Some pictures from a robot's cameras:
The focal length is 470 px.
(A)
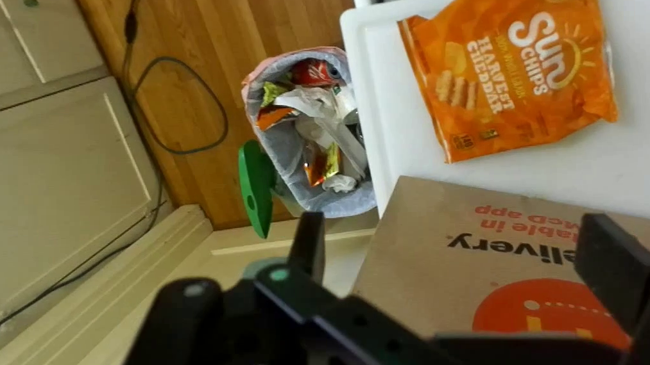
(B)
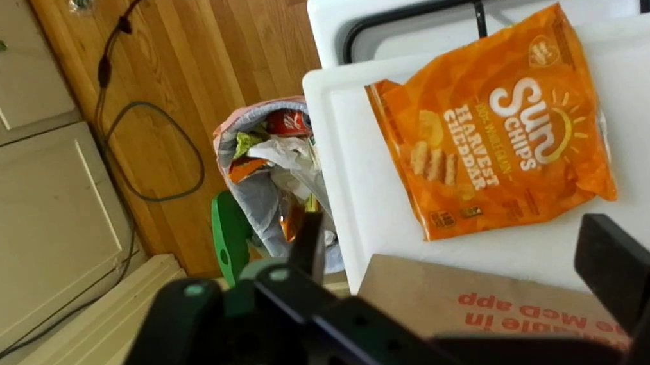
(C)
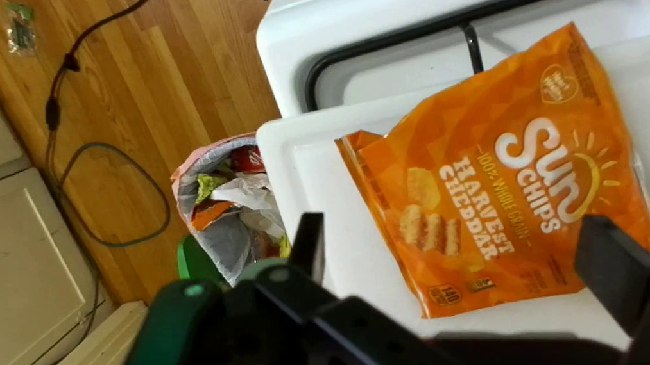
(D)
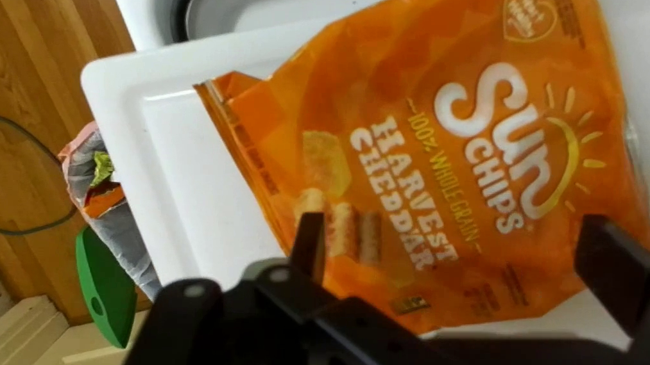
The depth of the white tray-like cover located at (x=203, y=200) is 0.2 m.
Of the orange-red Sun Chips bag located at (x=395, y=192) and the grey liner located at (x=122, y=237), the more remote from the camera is the grey liner.
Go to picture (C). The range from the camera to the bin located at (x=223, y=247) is 0.9 m.
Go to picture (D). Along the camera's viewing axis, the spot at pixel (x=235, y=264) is 0.2 m out.
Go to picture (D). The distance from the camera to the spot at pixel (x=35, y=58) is 1.2 m.
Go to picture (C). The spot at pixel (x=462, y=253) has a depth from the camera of 0.3 m.
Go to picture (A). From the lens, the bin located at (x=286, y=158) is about 1.1 m away.
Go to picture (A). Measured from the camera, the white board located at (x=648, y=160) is 0.4 m away.
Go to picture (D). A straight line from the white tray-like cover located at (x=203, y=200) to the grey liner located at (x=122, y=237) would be 0.6 m long.
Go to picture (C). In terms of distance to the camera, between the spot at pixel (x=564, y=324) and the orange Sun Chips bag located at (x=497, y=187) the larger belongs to the spot at pixel (x=564, y=324).
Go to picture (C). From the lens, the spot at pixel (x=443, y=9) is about 0.3 m away.
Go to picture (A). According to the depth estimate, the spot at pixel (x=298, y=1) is 1.4 m from the camera.
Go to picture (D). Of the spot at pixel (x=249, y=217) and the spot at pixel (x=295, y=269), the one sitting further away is the spot at pixel (x=249, y=217).
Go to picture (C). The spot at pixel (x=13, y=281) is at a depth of 1.4 m.
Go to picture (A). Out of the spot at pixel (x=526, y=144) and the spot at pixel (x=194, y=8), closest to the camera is the spot at pixel (x=526, y=144).
